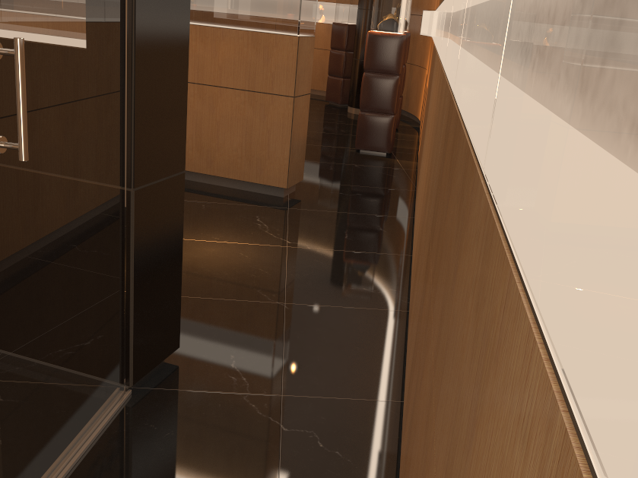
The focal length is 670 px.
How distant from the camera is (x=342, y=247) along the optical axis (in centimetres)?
506

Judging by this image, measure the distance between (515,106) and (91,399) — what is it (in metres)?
2.26

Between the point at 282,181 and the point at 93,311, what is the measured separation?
3722 millimetres

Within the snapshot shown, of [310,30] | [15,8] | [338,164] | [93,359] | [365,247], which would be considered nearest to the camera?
[15,8]

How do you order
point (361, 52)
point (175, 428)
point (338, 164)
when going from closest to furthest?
point (175, 428)
point (338, 164)
point (361, 52)

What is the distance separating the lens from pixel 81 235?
235 cm

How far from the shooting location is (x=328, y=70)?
1270 cm

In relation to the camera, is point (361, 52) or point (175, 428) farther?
point (361, 52)

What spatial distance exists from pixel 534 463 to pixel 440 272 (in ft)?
3.96

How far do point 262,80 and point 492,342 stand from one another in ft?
17.9

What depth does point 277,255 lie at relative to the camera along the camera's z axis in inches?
188

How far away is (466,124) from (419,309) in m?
1.18

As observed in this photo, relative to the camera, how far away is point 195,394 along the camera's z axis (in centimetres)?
302

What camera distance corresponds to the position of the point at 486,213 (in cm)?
92

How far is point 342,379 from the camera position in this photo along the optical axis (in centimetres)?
325

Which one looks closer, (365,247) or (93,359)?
(93,359)

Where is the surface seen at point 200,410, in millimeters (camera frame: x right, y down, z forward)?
(-505, 732, 2910)

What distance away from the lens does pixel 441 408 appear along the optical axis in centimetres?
121

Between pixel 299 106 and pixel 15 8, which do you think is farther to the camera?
pixel 299 106

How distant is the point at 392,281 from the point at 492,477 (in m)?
3.88

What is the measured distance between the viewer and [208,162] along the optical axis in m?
6.33

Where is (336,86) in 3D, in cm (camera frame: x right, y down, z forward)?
(33, -287, 1257)

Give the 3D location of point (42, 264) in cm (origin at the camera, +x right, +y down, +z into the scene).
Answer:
(-86, 8, 211)
